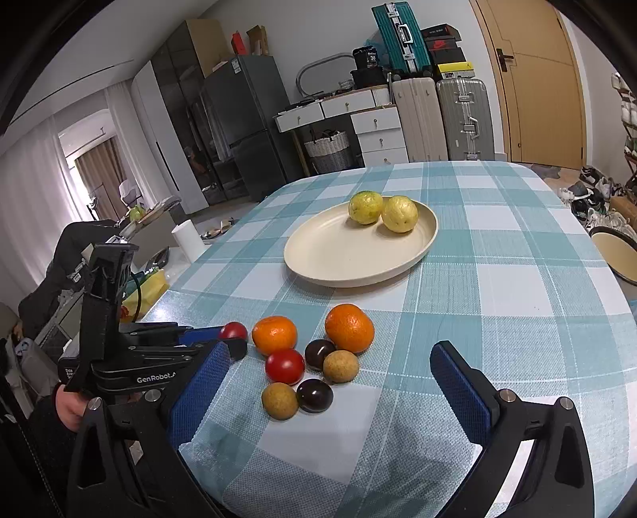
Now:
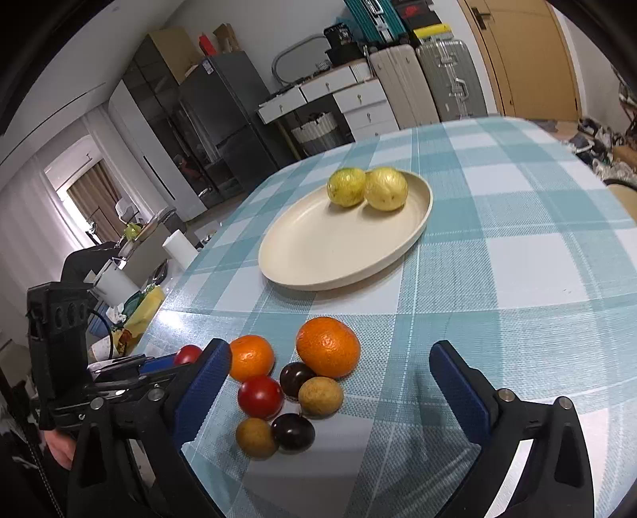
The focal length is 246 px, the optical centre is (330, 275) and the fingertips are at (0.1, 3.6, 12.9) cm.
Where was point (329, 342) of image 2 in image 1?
[356, 321]
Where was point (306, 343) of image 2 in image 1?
[336, 321]
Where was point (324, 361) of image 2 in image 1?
[349, 336]
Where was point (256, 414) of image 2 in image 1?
[282, 380]
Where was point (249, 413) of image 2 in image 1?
[275, 379]
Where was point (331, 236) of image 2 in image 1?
[348, 246]
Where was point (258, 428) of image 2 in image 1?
[285, 390]
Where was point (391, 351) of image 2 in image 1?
[397, 338]
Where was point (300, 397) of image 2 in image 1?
[326, 364]
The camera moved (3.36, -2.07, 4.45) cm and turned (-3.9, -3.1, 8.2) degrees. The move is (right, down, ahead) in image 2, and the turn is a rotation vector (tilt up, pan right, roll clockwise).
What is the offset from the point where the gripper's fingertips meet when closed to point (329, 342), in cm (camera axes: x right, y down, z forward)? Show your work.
In image 1: (356, 321)
Lens distortion: small
Without the rotation = (356, 321) rotated by (3.9, 3.1, -8.2) degrees = (374, 299)
Parallax in x = 374 - 329 = 45 px
Pixels from centre = 374 - 330 = 44 px
Depth = (focal length * move right - pixels from centre * move ahead) / parallax = (246 * 3.36 - 44 * 4.45) / 45 = (826.56 - 195.8) / 45 = 630.76 / 45 = 14.0 cm
Right of the camera = (x - centre x) * depth / focal length = (329 - 330) * 14.0 / 246 = -0.1 cm
Down from the camera = (y - centre y) * depth / focal length = (342 - 275) * 14.0 / 246 = 3.8 cm
From the fingertips = (right, down, depth) - fingertips = (-0.1, 3.8, 14.0) - (0.1, 3.6, 12.9) = (-0.2, 0.2, 1.1) cm
Between the fingers? maybe
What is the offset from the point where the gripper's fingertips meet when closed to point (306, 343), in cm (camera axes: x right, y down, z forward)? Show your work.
In image 1: (336, 321)
Lens distortion: small
Without the rotation = (336, 321) rotated by (3.9, 3.1, -8.2) degrees = (354, 302)
Parallax in x = 354 - 306 = 48 px
Pixels from centre = 354 - 330 = 24 px
Depth = (focal length * move right - pixels from centre * move ahead) / parallax = (246 * 3.36 - 24 * 4.45) / 48 = (826.56 - 106.8) / 48 = 719.76 / 48 = 15.0 cm
Right of the camera ≈ -1.5 cm
Down from the camera ≈ 4.3 cm
From the fingertips = (right, down, depth) - fingertips = (-1.5, 4.3, 15.0) - (0.1, 3.6, 12.9) = (-1.6, 0.7, 2.1) cm
Between the fingers? no
